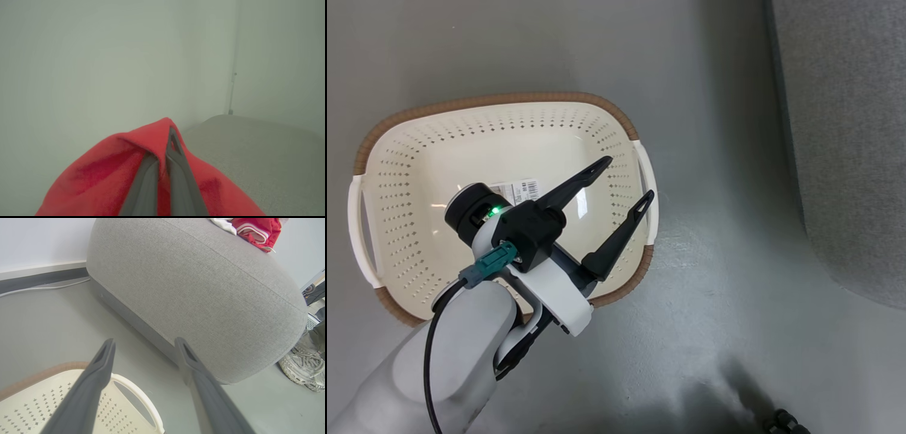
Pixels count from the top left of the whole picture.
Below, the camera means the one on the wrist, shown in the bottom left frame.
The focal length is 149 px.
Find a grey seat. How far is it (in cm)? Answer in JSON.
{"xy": [196, 282], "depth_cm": 30.0}
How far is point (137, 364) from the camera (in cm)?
46.4
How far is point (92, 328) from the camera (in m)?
0.488
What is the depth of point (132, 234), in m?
0.336
